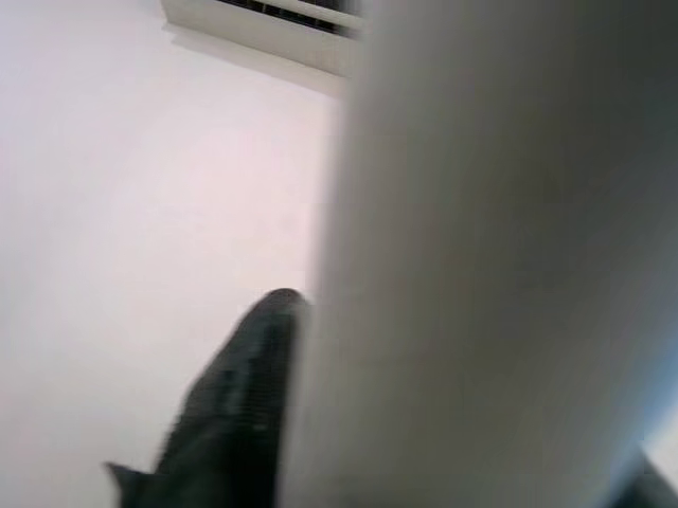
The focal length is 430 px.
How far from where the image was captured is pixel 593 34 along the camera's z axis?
83 mm

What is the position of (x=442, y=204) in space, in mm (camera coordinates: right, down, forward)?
(23, -10, 100)

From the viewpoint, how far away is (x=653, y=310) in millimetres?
108

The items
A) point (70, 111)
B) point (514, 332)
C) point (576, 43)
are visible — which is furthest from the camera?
point (70, 111)

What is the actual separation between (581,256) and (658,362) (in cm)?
5.8

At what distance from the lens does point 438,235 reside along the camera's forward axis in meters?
0.098

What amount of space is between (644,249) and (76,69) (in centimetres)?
104.1

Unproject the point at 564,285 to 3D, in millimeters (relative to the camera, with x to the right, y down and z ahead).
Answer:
(49, 8, 97)

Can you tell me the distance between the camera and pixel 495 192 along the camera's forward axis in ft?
0.292

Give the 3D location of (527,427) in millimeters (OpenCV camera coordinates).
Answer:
(60, 58, 141)

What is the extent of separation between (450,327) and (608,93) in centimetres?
5.5

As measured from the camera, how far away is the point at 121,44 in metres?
0.894

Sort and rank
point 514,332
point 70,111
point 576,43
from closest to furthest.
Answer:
point 576,43 → point 514,332 → point 70,111

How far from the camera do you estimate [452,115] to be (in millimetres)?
103

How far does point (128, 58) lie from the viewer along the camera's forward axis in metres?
0.876

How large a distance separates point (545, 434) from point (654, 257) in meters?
0.063

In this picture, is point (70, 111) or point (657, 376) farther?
point (70, 111)

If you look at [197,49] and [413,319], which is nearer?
[413,319]

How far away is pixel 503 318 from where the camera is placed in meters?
0.104

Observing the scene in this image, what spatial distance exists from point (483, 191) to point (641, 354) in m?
0.067

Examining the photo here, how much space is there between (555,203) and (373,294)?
53 mm

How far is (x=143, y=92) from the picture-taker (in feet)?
2.754

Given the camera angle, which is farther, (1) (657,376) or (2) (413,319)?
(1) (657,376)
